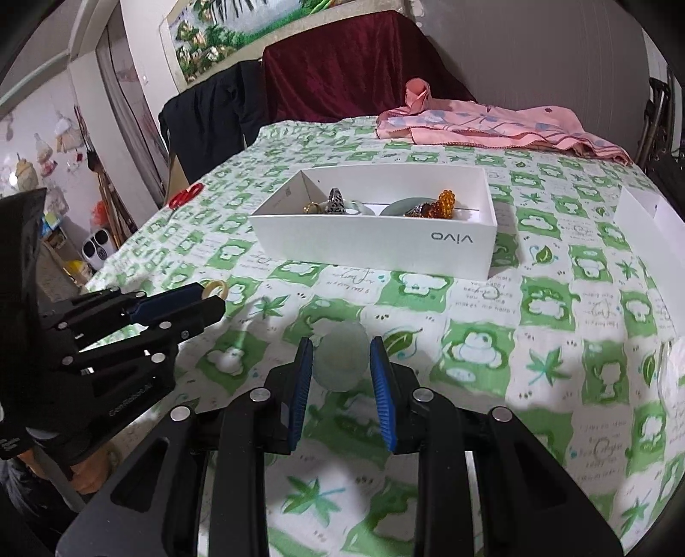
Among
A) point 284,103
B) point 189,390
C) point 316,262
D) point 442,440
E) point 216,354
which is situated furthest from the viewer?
point 284,103

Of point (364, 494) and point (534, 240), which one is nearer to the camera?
point (364, 494)

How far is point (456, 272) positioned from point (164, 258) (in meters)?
0.33

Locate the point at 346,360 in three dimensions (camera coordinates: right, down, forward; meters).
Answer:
(0.003, 0.038, 0.123)

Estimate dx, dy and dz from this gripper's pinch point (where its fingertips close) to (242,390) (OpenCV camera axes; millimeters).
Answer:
(-60, 30, 13)

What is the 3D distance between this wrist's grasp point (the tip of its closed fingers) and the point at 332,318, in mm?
41

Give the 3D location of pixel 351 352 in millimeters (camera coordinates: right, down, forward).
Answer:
(6, 35, 125)

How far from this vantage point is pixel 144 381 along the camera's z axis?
82 millimetres

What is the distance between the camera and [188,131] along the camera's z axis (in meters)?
0.81

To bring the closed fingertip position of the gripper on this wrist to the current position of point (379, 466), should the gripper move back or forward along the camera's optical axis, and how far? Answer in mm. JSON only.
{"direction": "back", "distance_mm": 30}

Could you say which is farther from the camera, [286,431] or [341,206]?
[341,206]

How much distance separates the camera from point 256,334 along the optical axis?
0.17m

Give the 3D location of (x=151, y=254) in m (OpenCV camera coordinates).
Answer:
(-0.278, -0.039, 0.316)

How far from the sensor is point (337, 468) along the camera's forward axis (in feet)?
0.33

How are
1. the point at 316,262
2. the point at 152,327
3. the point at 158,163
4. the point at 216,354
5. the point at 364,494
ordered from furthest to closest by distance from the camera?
1. the point at 158,163
2. the point at 316,262
3. the point at 216,354
4. the point at 152,327
5. the point at 364,494

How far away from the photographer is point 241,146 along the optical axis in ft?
2.83

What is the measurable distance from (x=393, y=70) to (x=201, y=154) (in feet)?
2.60

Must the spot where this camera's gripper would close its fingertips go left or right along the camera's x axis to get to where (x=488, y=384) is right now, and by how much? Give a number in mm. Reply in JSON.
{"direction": "right", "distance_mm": 76}

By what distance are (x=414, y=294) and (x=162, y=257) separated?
0.32 meters

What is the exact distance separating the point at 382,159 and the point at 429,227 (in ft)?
0.79

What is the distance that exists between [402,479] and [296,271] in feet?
0.54

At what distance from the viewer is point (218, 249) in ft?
0.87

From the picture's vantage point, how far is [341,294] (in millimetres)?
182

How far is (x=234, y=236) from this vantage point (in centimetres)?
27.6

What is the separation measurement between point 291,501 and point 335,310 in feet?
0.40

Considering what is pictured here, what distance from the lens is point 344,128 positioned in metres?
0.50

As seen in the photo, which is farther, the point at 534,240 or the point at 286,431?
the point at 534,240
